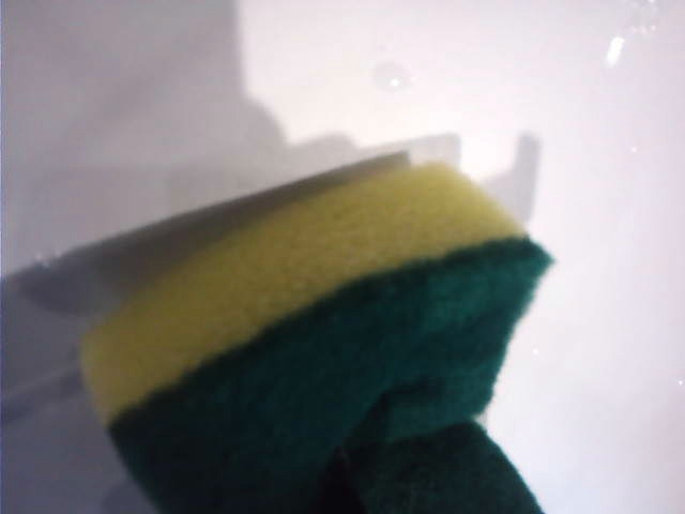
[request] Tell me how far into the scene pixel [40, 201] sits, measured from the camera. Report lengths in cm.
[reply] 6.9cm
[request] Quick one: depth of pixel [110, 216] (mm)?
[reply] 70mm
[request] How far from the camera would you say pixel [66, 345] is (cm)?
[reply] 7.8cm
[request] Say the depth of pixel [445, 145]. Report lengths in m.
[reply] 0.093m
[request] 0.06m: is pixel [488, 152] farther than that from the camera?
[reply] yes
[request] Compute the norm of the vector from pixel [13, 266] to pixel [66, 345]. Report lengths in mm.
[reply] 15mm
